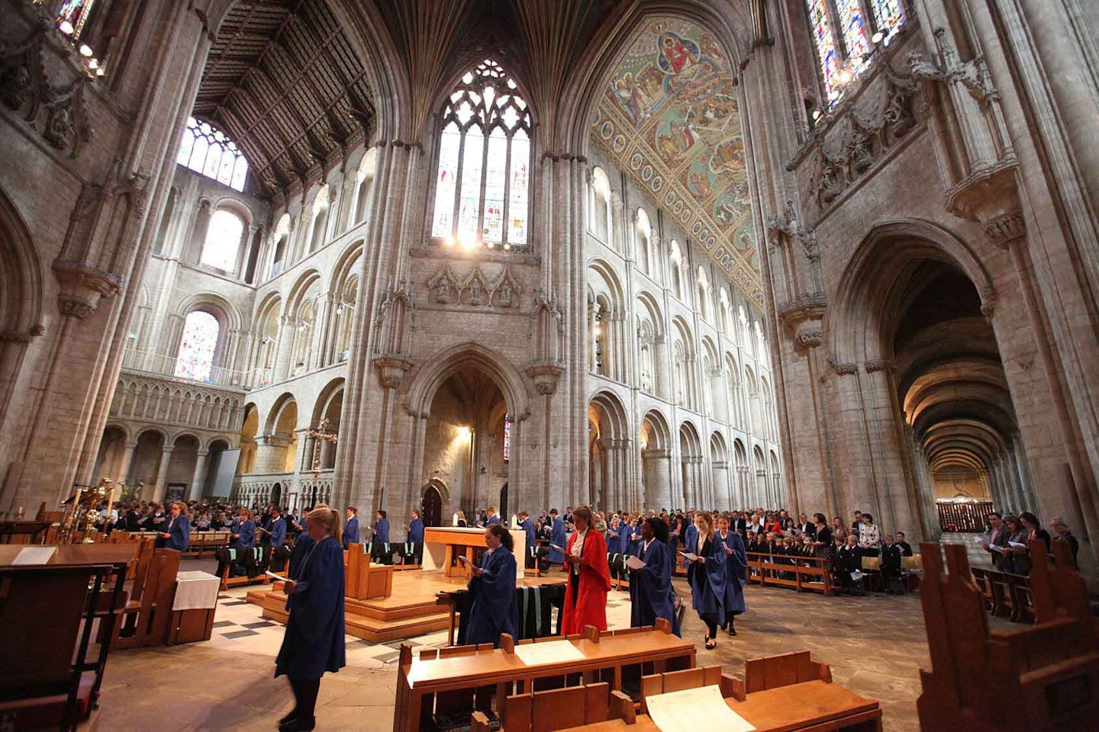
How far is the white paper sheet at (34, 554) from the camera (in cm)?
255.3
